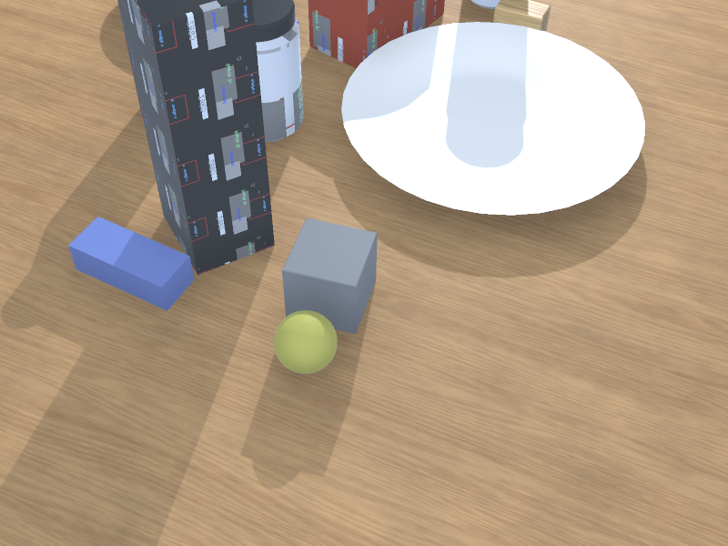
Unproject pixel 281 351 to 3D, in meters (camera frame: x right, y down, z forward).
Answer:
(-0.054, 0.052, 0.617)

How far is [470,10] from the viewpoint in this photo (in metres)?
0.933

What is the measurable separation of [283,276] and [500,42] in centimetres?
36.7

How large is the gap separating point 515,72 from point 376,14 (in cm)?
13.9

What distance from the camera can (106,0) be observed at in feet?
3.080

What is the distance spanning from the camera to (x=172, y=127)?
59.3cm

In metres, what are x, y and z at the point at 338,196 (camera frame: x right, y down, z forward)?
(-0.020, -0.062, 0.756)

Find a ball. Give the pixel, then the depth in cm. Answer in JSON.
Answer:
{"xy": [305, 341], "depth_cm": 61.0}

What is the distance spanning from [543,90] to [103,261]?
1.371 feet

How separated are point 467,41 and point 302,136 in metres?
0.190

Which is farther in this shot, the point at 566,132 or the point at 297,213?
the point at 566,132

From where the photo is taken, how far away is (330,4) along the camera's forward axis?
836 mm

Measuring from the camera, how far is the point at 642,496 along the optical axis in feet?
1.908

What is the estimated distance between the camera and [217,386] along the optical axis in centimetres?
63.3

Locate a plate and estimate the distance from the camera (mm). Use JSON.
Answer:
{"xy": [493, 118], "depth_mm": 816}

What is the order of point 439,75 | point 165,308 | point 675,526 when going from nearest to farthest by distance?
point 675,526
point 165,308
point 439,75

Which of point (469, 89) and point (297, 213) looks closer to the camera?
point (297, 213)

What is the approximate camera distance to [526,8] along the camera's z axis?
2.902 ft

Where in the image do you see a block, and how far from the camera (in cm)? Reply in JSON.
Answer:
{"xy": [522, 14], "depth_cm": 87.9}

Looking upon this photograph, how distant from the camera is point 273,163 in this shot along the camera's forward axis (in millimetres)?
781
